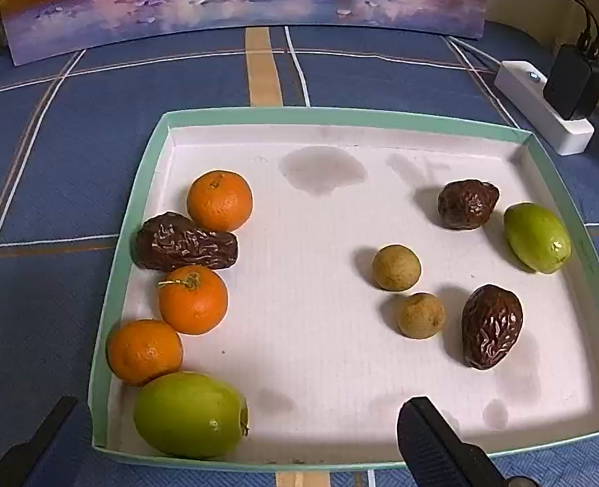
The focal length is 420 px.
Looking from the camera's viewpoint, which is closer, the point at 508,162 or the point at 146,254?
the point at 146,254

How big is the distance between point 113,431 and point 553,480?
23.2 cm

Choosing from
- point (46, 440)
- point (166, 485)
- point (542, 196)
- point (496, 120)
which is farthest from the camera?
point (496, 120)

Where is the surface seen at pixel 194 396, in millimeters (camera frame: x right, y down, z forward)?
(-42, 62, 159)

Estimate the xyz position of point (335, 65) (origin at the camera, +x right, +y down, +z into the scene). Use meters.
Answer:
(0.038, -0.170, 0.377)

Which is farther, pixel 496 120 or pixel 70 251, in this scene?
pixel 496 120

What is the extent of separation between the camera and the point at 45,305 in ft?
0.707

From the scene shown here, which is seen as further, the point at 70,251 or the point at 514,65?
the point at 514,65

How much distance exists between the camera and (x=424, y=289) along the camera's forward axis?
0.235 metres

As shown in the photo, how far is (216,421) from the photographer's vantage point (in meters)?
0.155

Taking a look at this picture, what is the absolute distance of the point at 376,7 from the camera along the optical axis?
1.407ft

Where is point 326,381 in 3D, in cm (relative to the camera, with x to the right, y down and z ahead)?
(1.5, 6.8, 20.0)

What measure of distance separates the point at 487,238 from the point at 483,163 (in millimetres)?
78

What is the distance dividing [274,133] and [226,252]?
0.117 meters

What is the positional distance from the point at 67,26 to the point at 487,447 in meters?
0.549

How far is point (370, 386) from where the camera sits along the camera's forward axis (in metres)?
0.200

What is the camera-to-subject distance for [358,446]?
0.596 feet

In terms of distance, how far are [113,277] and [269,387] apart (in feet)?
0.318

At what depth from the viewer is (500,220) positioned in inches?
10.76

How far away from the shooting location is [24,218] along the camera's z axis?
254mm

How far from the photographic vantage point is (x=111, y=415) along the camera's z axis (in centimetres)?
17.1

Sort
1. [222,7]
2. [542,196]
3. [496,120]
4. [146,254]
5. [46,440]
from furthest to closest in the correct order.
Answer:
[222,7] → [496,120] → [542,196] → [146,254] → [46,440]

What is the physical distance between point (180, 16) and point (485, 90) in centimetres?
33.4
